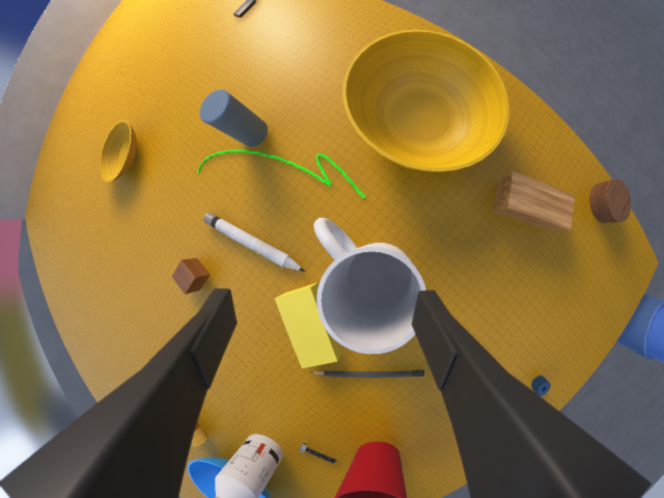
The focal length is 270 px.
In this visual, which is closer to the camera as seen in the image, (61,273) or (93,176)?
(93,176)

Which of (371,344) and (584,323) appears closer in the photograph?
(371,344)

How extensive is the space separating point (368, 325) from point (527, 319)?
184mm

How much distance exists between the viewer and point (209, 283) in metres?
0.310

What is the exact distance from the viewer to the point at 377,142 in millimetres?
227

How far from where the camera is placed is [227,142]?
11.65 inches

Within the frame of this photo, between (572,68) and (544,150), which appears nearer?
(544,150)

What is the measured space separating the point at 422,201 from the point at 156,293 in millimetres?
383

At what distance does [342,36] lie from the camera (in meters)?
0.257

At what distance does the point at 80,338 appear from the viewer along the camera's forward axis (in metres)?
0.430

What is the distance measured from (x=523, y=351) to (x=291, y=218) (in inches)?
11.90

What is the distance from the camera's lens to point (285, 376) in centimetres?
29.2

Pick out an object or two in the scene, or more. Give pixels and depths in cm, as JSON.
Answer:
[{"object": "pencil", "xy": [370, 374], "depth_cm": 26.2}, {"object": "block", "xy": [307, 327], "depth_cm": 25.1}, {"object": "marker", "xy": [251, 242], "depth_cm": 27.8}, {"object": "cylinder", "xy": [232, 118], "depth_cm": 21.8}, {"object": "mug", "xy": [366, 293], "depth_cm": 26.2}, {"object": "bowl", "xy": [425, 101], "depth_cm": 23.8}]

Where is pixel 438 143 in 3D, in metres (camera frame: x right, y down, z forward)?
(0.107, -0.106, 0.237)

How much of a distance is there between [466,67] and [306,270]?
27.2 centimetres

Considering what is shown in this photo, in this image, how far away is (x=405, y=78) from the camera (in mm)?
235

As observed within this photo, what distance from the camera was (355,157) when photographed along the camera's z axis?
0.860 ft

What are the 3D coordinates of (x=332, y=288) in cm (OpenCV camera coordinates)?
(0.0, 3.0, 19.9)
